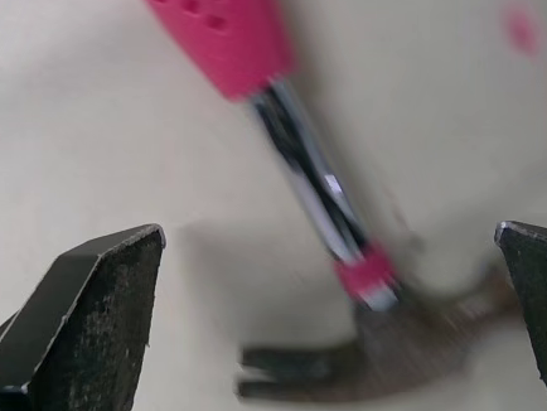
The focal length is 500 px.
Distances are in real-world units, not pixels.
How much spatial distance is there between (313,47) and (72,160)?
0.187ft

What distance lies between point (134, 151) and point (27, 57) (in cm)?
2.8

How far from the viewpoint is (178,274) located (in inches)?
4.65

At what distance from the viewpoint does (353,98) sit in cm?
10.6

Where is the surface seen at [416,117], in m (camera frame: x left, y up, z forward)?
(-0.031, 0.019, 0.107)

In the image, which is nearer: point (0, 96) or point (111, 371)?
point (111, 371)

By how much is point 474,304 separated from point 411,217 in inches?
1.10

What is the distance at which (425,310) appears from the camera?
0.390 ft

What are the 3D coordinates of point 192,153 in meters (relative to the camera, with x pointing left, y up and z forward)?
(0.018, 0.011, 0.108)

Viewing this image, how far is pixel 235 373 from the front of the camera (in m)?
0.128

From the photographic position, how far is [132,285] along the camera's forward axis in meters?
0.084

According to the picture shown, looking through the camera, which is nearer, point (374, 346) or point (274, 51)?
point (274, 51)

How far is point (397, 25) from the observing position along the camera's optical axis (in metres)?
0.101

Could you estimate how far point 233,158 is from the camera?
0.357 feet

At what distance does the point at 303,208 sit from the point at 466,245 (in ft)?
0.136

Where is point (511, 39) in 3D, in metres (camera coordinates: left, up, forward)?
(-0.049, 0.034, 0.100)

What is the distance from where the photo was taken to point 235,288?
0.394 ft

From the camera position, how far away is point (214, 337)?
124 mm

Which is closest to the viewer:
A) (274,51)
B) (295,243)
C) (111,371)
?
(111,371)

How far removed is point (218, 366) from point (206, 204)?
4.4 cm

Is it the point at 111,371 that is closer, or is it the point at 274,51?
the point at 111,371

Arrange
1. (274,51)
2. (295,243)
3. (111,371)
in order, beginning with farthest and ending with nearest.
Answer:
(295,243) → (274,51) → (111,371)

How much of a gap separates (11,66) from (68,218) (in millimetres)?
34
